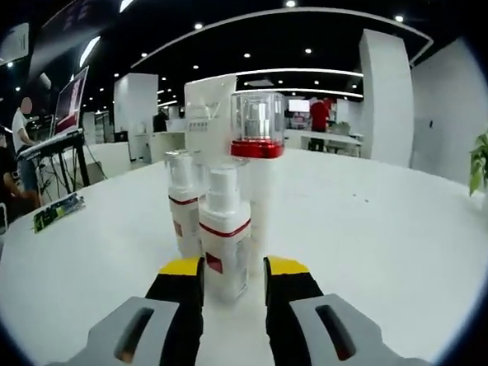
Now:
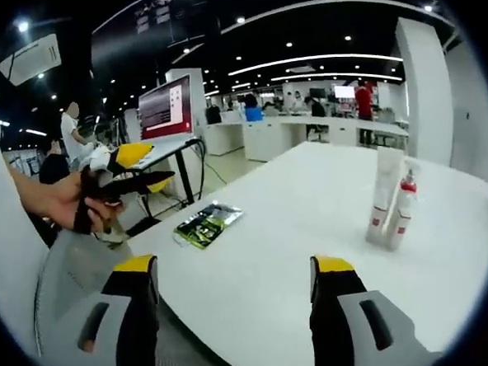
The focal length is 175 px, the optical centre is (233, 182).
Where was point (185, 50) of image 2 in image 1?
[143, 54]
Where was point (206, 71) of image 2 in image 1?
[163, 78]
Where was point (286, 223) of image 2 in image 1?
[106, 220]
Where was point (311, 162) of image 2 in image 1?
hidden
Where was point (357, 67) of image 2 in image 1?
[316, 82]
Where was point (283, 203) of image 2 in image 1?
[127, 199]
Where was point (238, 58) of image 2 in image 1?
[195, 67]
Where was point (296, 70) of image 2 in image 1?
[254, 83]
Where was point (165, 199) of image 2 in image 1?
hidden
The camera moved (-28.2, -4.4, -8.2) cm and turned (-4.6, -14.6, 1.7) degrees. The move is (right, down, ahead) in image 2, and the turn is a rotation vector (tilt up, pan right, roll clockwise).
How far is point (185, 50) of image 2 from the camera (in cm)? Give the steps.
Same point in image 1: (143, 54)
Lens distortion: too large to triangulate
Depth by eye ≈ 299.2 cm
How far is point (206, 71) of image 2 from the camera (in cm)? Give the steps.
Same point in image 1: (163, 78)
Lens distortion: too large to triangulate
Depth by eye ≈ 473.3 cm
